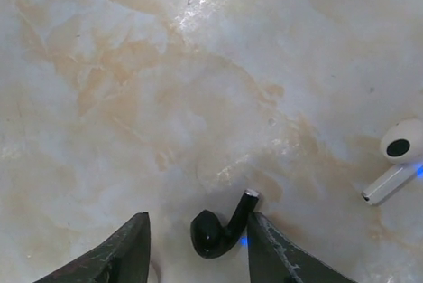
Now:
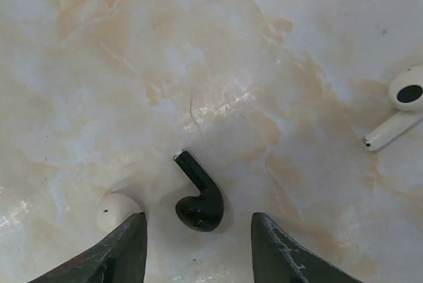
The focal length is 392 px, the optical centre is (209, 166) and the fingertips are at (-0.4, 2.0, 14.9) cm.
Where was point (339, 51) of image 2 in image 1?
[330, 111]
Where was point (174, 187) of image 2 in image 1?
[185, 247]
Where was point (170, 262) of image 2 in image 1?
out of view
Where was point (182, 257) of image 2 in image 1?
out of view
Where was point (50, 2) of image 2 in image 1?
[71, 85]
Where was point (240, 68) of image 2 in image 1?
[239, 132]
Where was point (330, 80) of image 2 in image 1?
[325, 138]
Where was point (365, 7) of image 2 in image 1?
[351, 69]
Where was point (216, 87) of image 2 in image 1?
[217, 150]
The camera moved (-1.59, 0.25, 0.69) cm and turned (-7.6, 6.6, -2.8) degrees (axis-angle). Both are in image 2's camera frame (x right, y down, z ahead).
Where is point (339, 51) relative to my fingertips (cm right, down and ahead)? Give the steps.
Match in image 1: (330, 111)
Lens distortion: small
Without the rotation = (330, 111) rotated by (7.6, -6.6, 2.8) degrees = (288, 64)
Parallax in x = 288 − 339 = -51 px
Pixels from centre = 288 − 209 = 79 px
Depth = (focal length × move right − pixels from centre × move ahead) ÷ parallax = (392 × (-1.59) − 79 × 0.69) ÷ (-51) = (-623.28 − 54.51) ÷ (-51) = -677.79 ÷ (-51) = 13.3 cm
Right of the camera = (x − centre x) × depth ÷ focal length = (339 − 209) × 13.3 ÷ 392 = 4.4 cm
Down from the camera = (y − centre y) × depth ÷ focal length = (51 − 166) × 13.3 ÷ 392 = -3.9 cm
Offset = (right, down, depth) − fingertips = (4.4, -3.9, 13.3) − (-0.4, 2.0, 14.9) = (4.8, -5.9, -1.6) cm
Between the fingers? no
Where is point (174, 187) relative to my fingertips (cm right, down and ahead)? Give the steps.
Match in image 1: (185, 247)
Lens distortion: small
Without the rotation = (185, 247) rotated by (7.6, -6.6, 2.8) degrees = (137, 192)
Parallax in x = 137 − 174 = -37 px
Pixels from centre = 137 − 209 = -72 px
Depth = (focal length × move right − pixels from centre × move ahead) ÷ parallax = (392 × (-1.59) − (-72) × 0.69) ÷ (-37) = (-623.28 − (-49.68)) ÷ (-37) = -573.6 ÷ (-37) = 15.5 cm
Right of the camera = (x − centre x) × depth ÷ focal length = (174 − 209) × 15.5 ÷ 392 = -1.4 cm
Down from the camera = (y − centre y) × depth ÷ focal length = (187 − 166) × 15.5 ÷ 392 = 0.8 cm
Offset = (right, down, depth) − fingertips = (-1.4, 0.8, 15.5) − (-0.4, 2.0, 14.9) = (-1.0, -1.2, 0.6) cm
Between the fingers? maybe
